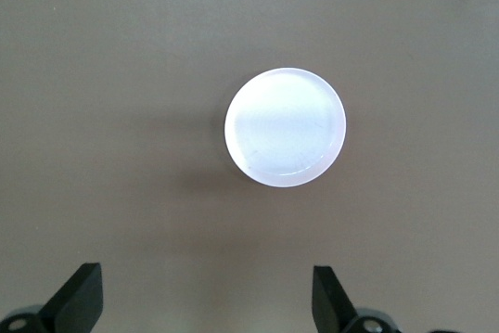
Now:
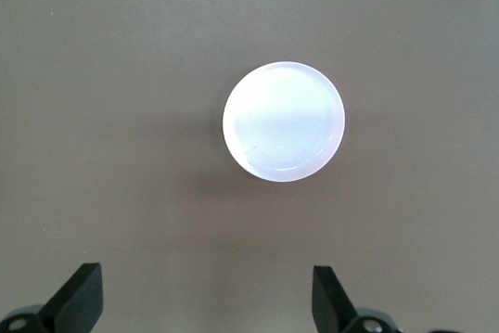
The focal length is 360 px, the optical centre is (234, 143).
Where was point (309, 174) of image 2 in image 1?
[308, 180]
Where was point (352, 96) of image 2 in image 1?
[354, 104]
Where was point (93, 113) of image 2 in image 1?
[93, 112]
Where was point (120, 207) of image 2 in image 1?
[116, 207]
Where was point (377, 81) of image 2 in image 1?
[378, 90]
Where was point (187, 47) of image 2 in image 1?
[192, 49]
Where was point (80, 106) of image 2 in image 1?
[80, 104]
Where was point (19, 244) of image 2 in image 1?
[11, 242]
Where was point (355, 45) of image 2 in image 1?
[359, 54]
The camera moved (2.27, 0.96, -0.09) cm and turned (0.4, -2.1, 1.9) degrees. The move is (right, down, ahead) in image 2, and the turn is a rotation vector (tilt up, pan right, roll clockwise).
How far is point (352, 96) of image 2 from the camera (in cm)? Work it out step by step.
In image 1: (354, 104)
Lens distortion: small
With the camera's turn undone = (354, 104) rotated by (-0.4, 2.1, -1.9) degrees = (367, 102)
Parallax in x = 367 - 352 = 15 px
Pixels from centre = 367 - 234 = 133 px
Depth = (focal length * move right - pixels from centre * move ahead) / parallax = (360 * 2.27 - 133 * (-0.09)) / 15 = (817.2 - (-11.97)) / 15 = 829.17 / 15 = 55.3 cm
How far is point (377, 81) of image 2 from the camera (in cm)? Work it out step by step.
In image 1: (378, 90)
Lens distortion: small
With the camera's turn undone = (378, 90) rotated by (-0.4, 2.1, -1.9) degrees = (392, 87)
Parallax in x = 392 - 377 = 15 px
Pixels from centre = 392 - 234 = 158 px
Depth = (focal length * move right - pixels from centre * move ahead) / parallax = (360 * 2.27 - 158 * (-0.09)) / 15 = (817.2 - (-14.22)) / 15 = 831.42 / 15 = 55.4 cm
